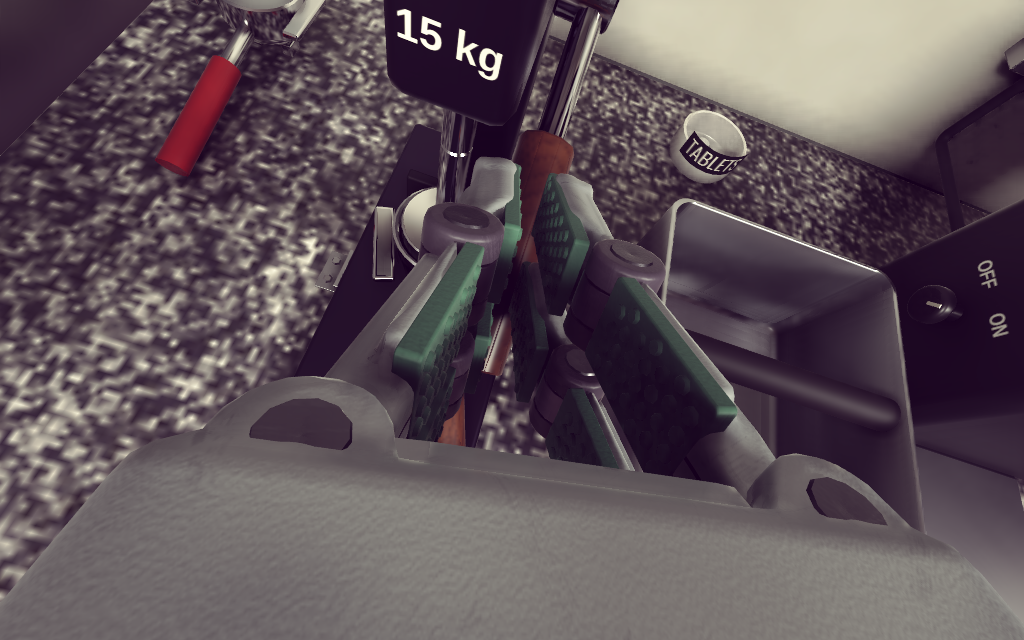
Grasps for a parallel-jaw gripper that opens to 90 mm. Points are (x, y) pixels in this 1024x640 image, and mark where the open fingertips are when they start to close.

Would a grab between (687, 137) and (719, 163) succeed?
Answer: No

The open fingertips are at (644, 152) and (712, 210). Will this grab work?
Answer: No

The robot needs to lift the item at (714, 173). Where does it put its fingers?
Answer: [[668, 124], [736, 178]]

